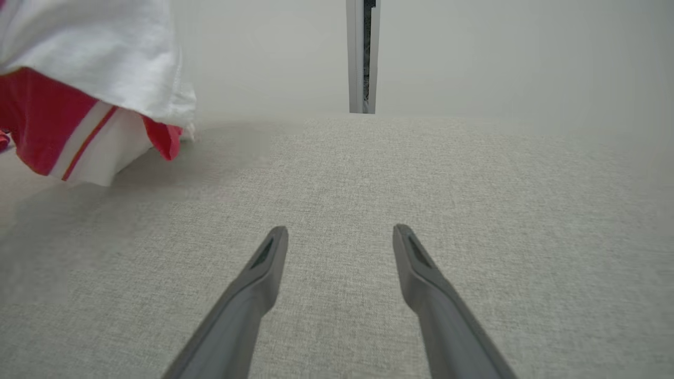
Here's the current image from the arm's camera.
> Who's closer to the camera, the point at column 67, row 361 or the point at column 589, row 42?
The point at column 67, row 361.
> If I'm looking through this camera, how far away is the point at column 551, row 174? (Unit: millimeters)
231 mm.
> Tell me the distance between the camera and the point at column 378, row 221. (Unit: millimeters)
186 mm.
> Which is closer: the point at column 539, row 53, the point at column 129, row 327?
The point at column 129, row 327.
